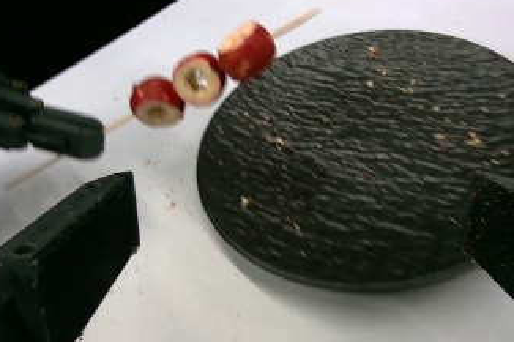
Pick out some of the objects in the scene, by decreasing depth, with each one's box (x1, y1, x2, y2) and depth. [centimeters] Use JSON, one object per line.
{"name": "red fruit piece", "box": [129, 76, 184, 126], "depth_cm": 19.1}
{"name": "red fruit piece", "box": [173, 50, 227, 106], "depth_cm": 18.5}
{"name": "red fruit piece", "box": [218, 20, 276, 82], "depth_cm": 17.1}

